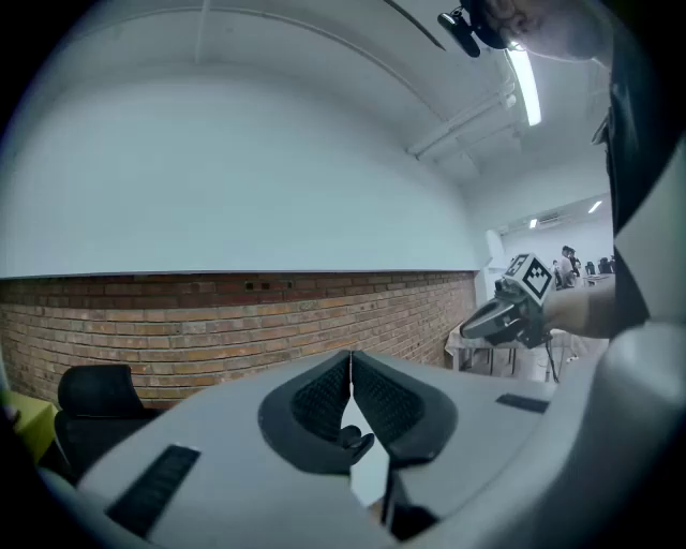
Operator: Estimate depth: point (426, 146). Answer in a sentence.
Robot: In this image, the depth of point (426, 146) is roughly 1.546 m.
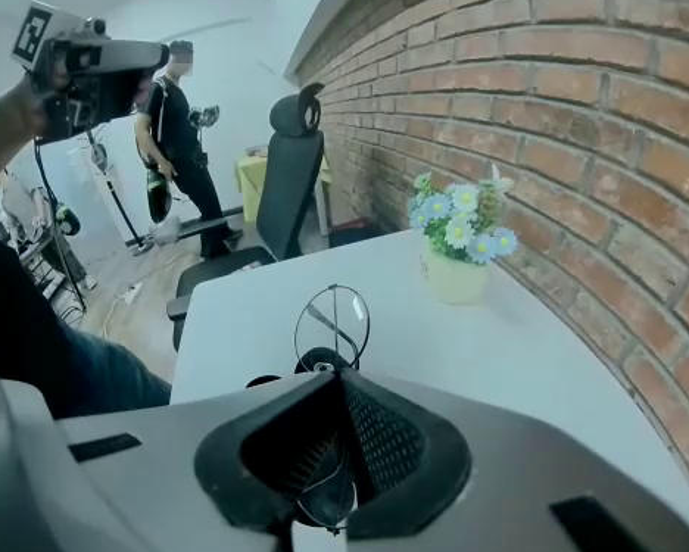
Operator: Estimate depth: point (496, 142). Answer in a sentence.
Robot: In this image, the depth of point (496, 142) is roughly 0.320 m.
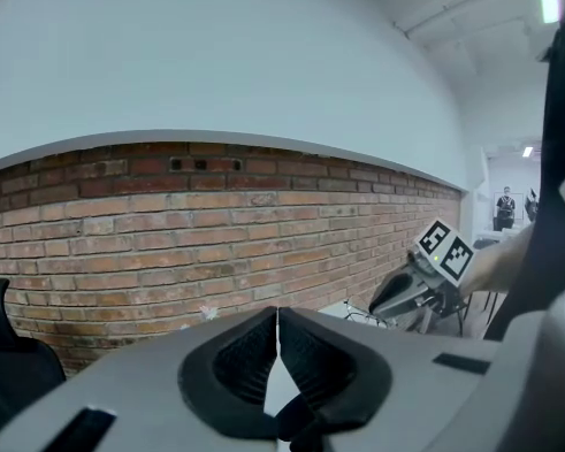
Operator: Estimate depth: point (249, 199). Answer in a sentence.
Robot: In this image, the depth of point (249, 199) is roughly 0.585 m.
